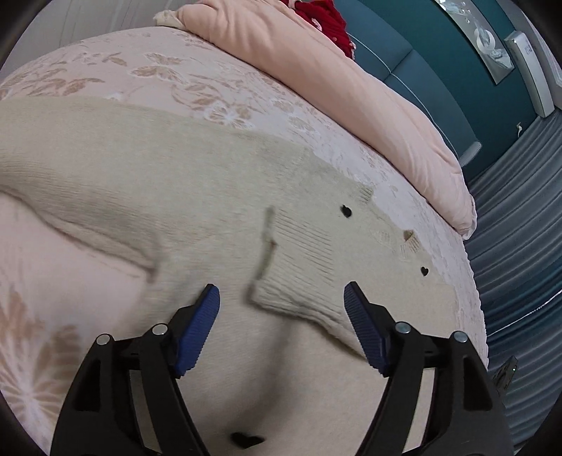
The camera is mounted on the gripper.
Compute the norm of the vector from the surface at x=405, y=126 to the beige knit sweater at x=148, y=182. Use a full sentence.
=> In the real scene, the surface at x=405, y=126 and the beige knit sweater at x=148, y=182 are separated by 73.2cm, point to point.
When you look at this picture and think about how far things are from the camera, which would you say is nearer, the beige knit sweater at x=148, y=182 or the pink duvet at x=316, y=70? Use a full sentence.
=> Between the beige knit sweater at x=148, y=182 and the pink duvet at x=316, y=70, the one more in the foreground is the beige knit sweater.
Quick one: the surface at x=324, y=395 or the surface at x=286, y=173, which is farther out from the camera? Use a full sentence.
=> Between the surface at x=286, y=173 and the surface at x=324, y=395, the object deeper in the scene is the surface at x=286, y=173.
I need to know which of the surface at x=394, y=77 and the surface at x=405, y=126 is farther from the camera. Use a full sentence.
=> Between the surface at x=394, y=77 and the surface at x=405, y=126, the object deeper in the scene is the surface at x=394, y=77.
the depth at the surface at x=105, y=247? Use a full sentence.
=> The range from the camera to the surface at x=105, y=247 is 10.1cm.
